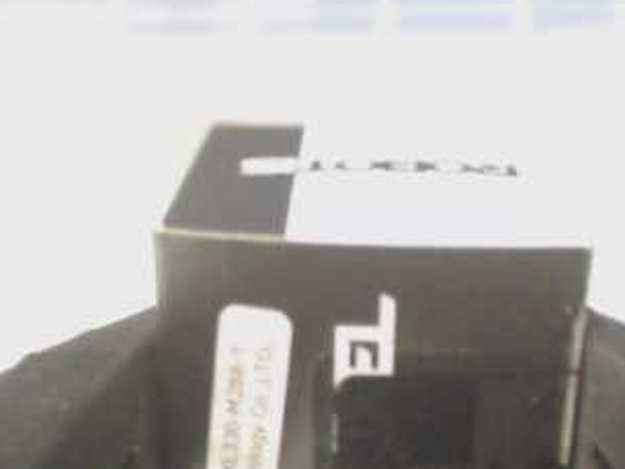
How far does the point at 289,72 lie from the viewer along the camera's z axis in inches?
12.43

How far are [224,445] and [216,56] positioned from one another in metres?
0.191

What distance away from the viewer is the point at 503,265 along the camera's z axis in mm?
133

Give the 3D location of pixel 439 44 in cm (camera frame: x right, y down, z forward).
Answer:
(2.9, -4.4, 31.0)

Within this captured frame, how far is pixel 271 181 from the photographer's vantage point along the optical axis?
15.5cm

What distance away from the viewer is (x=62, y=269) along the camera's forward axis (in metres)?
0.405

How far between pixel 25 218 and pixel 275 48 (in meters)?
0.124

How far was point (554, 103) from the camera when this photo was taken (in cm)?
43.2

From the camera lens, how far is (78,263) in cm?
40.5

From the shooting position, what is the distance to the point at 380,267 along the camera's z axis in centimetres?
13.4

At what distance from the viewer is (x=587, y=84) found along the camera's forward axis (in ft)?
1.419

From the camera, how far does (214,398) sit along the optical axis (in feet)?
0.463

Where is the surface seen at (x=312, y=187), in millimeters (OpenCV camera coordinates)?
(0, -5, 154)

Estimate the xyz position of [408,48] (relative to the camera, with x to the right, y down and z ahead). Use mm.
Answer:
(22, -43, 311)
